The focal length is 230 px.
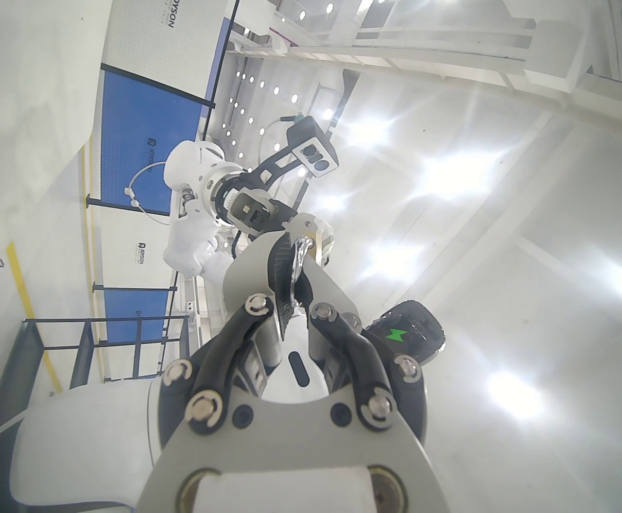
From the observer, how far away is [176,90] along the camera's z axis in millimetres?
2226

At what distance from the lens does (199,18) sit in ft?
6.313

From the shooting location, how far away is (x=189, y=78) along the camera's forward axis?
7.220 ft

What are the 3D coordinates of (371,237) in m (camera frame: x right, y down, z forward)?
(1.308, -0.361, 4.395)

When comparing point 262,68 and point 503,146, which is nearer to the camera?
point 503,146

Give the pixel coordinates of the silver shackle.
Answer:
(300,247)

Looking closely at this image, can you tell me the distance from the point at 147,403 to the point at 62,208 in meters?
2.603

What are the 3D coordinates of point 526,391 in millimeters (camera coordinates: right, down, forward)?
(2630, 1591, 2502)

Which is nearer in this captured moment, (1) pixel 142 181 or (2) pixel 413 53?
(1) pixel 142 181

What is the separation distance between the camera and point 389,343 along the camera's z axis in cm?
61.1

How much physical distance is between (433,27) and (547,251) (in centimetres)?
344.3

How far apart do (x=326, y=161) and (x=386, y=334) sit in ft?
1.701

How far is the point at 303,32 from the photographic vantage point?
188.40 inches

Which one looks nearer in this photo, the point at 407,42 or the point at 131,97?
the point at 131,97

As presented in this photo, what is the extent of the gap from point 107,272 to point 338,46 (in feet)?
18.464

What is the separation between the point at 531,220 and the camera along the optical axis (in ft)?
8.746

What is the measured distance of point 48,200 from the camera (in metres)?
1.719

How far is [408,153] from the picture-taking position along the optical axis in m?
3.885
